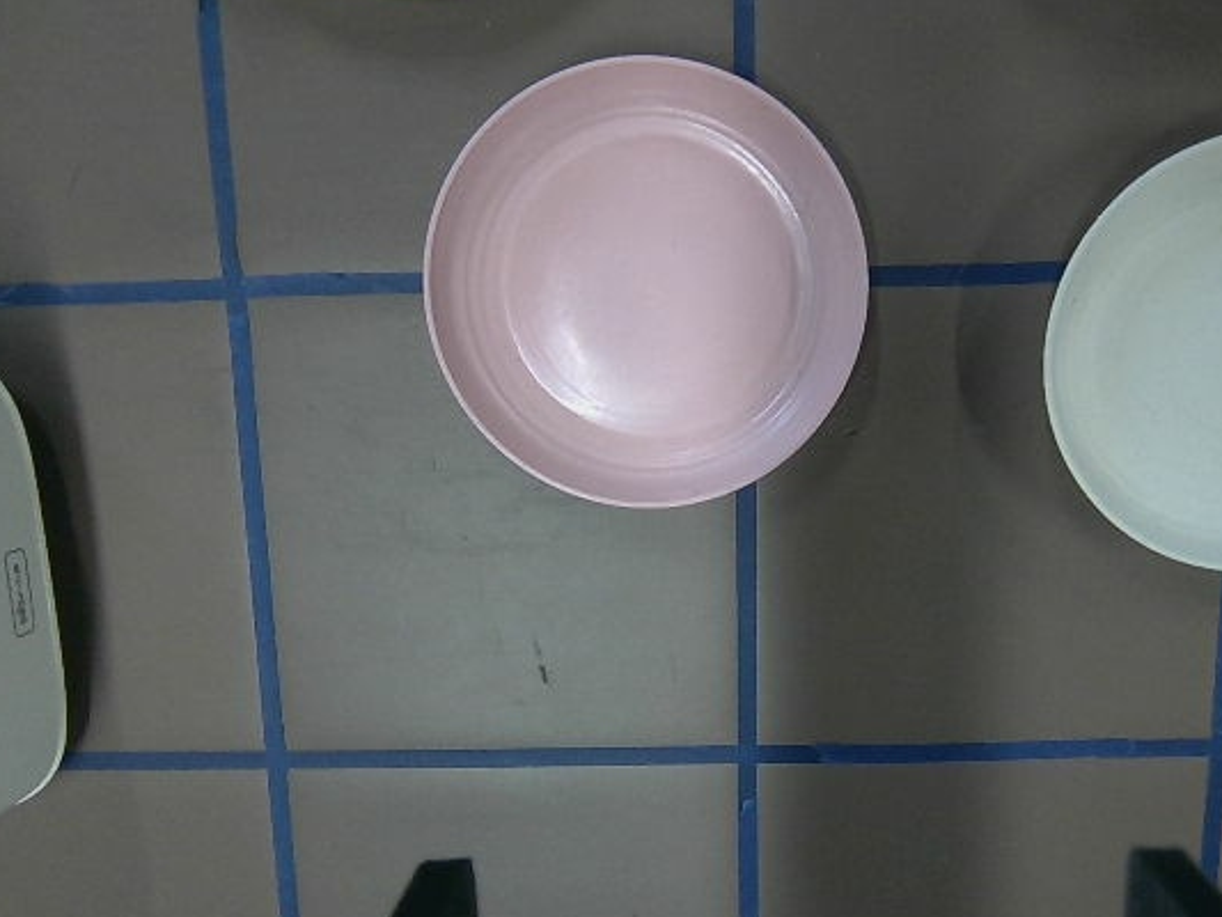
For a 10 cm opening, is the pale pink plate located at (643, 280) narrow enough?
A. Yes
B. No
B

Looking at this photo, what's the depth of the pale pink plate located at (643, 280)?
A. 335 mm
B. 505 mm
B

